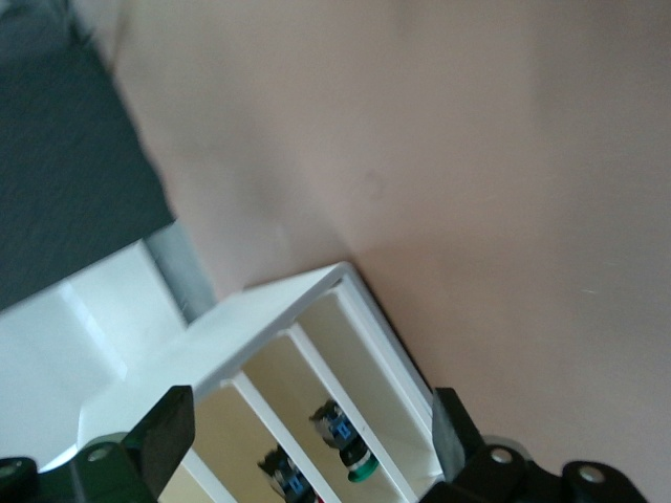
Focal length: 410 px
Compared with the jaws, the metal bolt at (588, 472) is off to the right.
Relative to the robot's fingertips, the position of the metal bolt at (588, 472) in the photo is lower.
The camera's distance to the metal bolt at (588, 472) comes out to 9.6 centimetres.
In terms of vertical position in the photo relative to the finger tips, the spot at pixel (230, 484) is further down.
